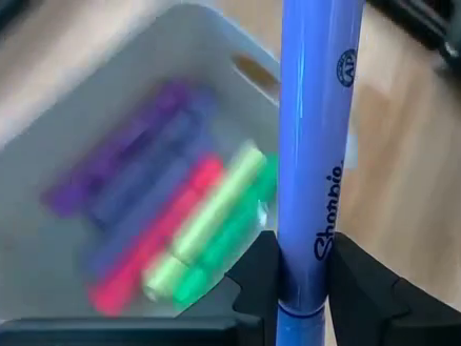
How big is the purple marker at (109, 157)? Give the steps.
Actual span ≈ 11.7 cm
Edges: (53, 210), (187, 87)
Span in pixels = √((187 − 53)² + (210 − 87)²) = 182 px
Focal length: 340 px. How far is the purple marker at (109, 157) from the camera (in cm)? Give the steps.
Distance = focal length × actual span / span in pixels = 340 × 11.7 / 182 = 21.9 cm
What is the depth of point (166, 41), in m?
0.223
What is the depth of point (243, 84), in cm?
24.0
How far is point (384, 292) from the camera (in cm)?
6.8
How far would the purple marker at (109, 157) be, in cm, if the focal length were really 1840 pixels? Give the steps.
Distance = focal length × actual span / span in pixels = 1840 × 11.7 / 182 = 118.3 cm
